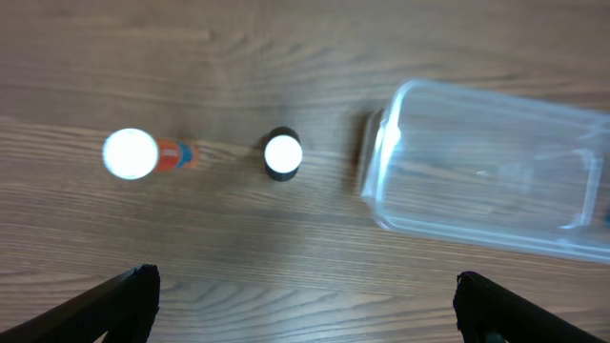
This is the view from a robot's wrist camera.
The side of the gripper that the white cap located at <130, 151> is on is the left.
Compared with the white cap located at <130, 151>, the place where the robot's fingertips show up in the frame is lower.
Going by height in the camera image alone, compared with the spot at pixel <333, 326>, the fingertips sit higher.
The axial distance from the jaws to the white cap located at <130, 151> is 12 cm.
